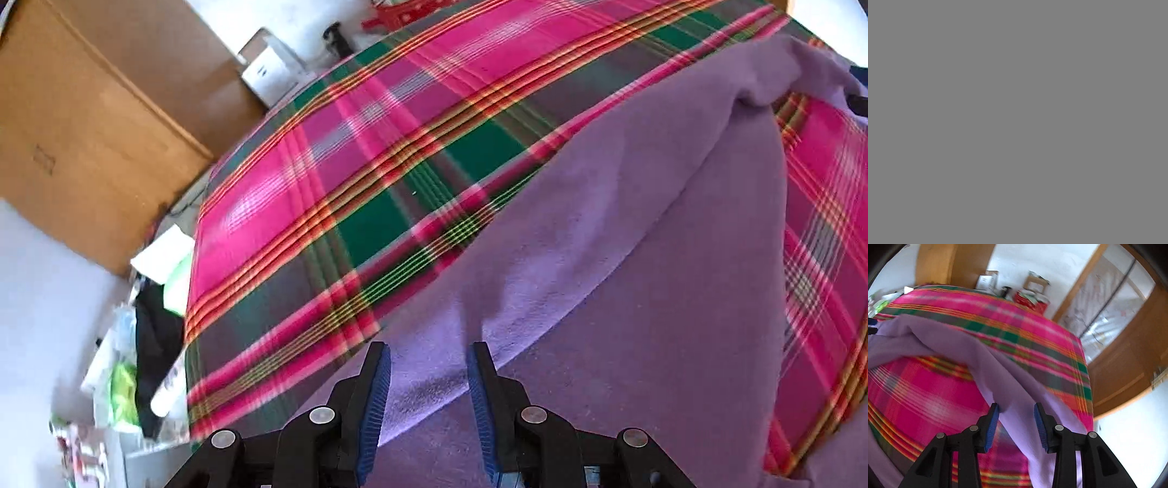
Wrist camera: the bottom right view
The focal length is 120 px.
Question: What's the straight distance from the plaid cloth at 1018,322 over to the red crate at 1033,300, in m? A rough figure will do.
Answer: 0.74 meters

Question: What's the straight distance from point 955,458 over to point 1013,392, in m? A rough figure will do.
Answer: 0.11 meters

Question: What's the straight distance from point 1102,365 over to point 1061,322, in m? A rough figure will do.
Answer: 0.75 meters

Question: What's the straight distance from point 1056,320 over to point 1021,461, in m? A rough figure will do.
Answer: 1.27 meters

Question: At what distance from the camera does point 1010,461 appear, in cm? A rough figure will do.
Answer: 11 centimeters

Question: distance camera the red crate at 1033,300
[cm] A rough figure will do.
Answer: 81 centimeters

